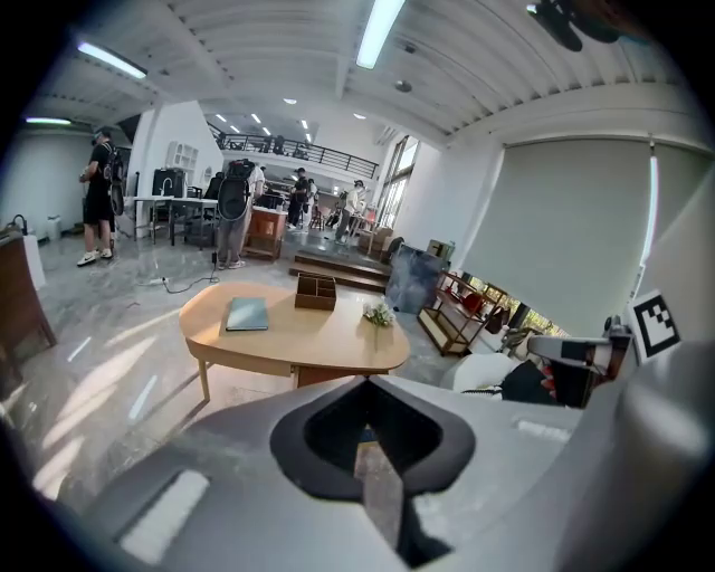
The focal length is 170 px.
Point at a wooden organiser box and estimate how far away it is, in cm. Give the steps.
Position in the image: (316, 292)
Edges: (297, 289), (336, 293)
Span in the image = √((336 - 297)² + (293 - 289)²) = 39 px
Real span ≈ 19.6 cm
Distance from the camera = focal length × real span / span in the image = 170 × 19.6 / 39 = 85.4 cm
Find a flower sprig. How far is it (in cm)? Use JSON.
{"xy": [379, 315], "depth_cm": 80.5}
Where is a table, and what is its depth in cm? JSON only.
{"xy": [297, 341], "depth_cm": 56.2}
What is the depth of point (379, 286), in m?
2.46
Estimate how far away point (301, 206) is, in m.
3.86
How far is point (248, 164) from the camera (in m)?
1.31
